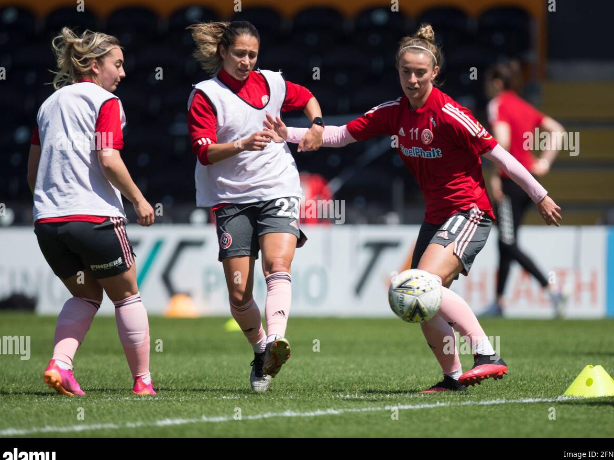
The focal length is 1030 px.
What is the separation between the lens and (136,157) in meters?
15.0

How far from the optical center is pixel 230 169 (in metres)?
5.78

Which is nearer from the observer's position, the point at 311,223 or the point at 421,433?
the point at 421,433

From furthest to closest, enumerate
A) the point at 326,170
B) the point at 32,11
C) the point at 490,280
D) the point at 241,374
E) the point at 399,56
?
the point at 32,11 → the point at 326,170 → the point at 490,280 → the point at 241,374 → the point at 399,56

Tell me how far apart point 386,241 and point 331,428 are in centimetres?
772

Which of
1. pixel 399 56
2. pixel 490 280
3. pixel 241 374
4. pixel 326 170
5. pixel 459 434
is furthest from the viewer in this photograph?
pixel 326 170

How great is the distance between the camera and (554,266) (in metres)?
11.8

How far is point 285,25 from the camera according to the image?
17222mm

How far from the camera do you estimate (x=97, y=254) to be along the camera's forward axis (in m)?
5.33

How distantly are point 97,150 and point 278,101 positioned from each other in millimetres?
1196

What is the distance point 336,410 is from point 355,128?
5.73ft

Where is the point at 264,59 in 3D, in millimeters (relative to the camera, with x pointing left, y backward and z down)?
(647, -15831, -2615)

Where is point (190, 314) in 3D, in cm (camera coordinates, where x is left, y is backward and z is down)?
(135, -1189, 97)

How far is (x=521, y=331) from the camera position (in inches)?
391

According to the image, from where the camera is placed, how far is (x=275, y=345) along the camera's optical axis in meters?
5.16

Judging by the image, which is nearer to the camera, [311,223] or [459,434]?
[459,434]

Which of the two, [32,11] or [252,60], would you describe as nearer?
[252,60]

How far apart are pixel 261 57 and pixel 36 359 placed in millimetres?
9018

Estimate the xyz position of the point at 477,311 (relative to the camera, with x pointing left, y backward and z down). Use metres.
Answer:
(-1.92, -11.63, 0.93)

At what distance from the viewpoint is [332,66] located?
52.5 ft

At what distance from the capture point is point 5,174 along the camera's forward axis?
48.7 feet

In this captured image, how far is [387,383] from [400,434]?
77.3 inches

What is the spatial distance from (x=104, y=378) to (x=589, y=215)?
997cm
